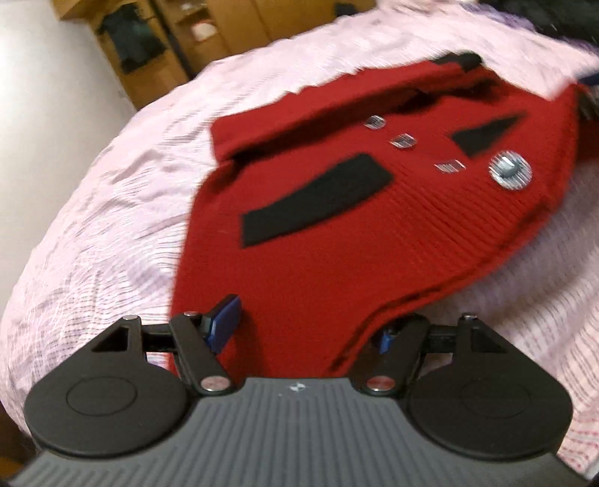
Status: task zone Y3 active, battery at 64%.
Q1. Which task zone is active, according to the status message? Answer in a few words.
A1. Zone Y3

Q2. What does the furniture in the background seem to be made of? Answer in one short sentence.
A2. It seems to be made of wood.

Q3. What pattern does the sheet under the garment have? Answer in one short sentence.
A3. The sheet has a pattern of fine pinkish lines on a pale background.

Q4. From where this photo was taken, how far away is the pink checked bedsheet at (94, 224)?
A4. 40.7 centimeters, roughly.

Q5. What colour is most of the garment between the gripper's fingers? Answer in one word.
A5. Red

